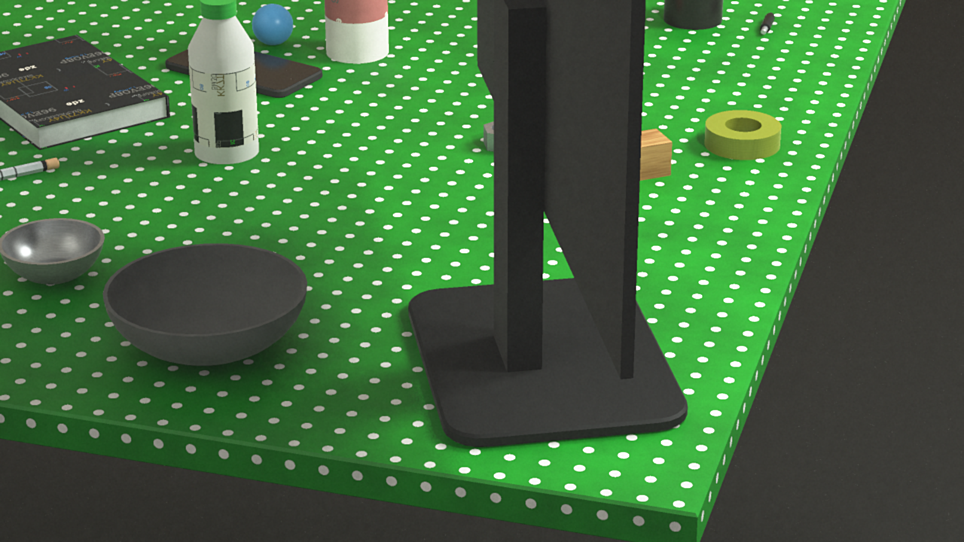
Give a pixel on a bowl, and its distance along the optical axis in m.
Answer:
(52, 249), 1.747 m

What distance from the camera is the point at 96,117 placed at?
6.442 ft

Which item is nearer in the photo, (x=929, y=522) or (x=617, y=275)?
(x=617, y=275)

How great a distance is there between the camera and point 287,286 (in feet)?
5.400

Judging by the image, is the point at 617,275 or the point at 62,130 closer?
the point at 617,275

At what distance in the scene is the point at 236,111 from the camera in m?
1.895

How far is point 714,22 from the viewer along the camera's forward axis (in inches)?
86.85

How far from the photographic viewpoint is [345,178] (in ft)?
6.192

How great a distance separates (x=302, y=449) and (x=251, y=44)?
510 mm

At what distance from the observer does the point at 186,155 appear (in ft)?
6.332

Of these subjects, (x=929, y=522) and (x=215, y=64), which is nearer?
(x=215, y=64)

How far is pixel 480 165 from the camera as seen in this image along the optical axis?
190.9cm

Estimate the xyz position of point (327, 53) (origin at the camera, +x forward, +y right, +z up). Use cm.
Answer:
(214.0, -14.9, 20.9)

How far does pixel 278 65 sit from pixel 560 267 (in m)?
0.480

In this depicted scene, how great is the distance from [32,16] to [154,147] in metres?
0.370

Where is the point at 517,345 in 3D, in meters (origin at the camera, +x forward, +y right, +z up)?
(1.559, 0.024, -0.052)

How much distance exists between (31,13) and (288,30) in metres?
0.285

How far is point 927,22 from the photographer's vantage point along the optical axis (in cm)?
489.4

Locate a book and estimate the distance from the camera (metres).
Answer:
(72, 93), 1.999 metres
